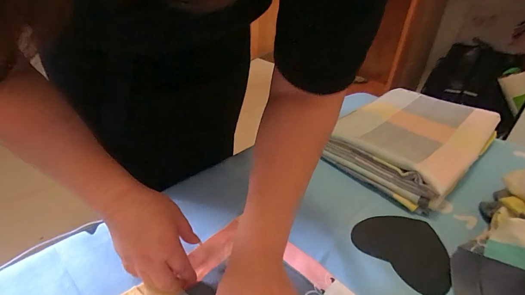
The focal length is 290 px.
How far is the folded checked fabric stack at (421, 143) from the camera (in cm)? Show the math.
Edge pixels: (340, 117), (456, 184)
Real span ≈ 28.9 cm
Span in pixels = √((456 - 340)² + (184 - 117)²) = 134 px
Distance = focal length × real span / span in pixels = 290 × 28.9 / 134 = 62.5 cm
